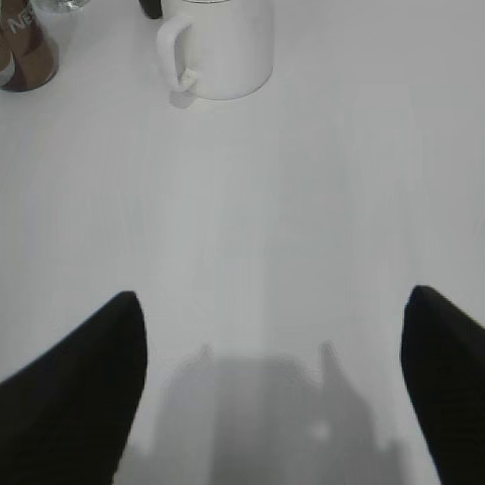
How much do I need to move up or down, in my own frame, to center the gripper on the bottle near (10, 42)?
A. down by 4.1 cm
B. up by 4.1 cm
B
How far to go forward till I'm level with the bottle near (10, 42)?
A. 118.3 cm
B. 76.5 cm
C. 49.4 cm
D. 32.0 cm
D
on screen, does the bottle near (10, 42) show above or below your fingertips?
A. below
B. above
B
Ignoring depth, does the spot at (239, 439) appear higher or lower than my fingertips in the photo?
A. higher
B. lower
B
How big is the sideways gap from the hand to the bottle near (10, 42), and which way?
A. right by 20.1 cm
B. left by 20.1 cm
B
